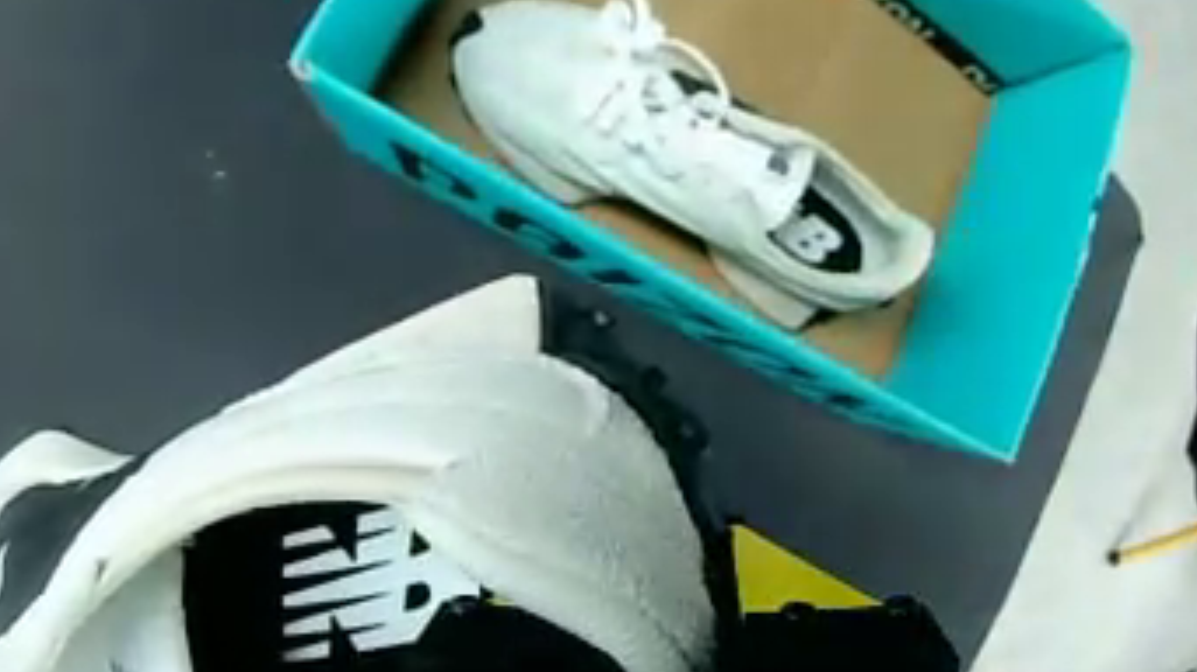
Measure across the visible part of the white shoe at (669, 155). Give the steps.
Real size ≈ 26.7 cm
Endpoints: (494, 9), (853, 309)
Size in pixels = √((853 - 494)² + (309 - 9)²) = 468 px
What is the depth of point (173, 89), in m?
0.377
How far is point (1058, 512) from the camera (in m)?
1.580
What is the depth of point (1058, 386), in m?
0.582
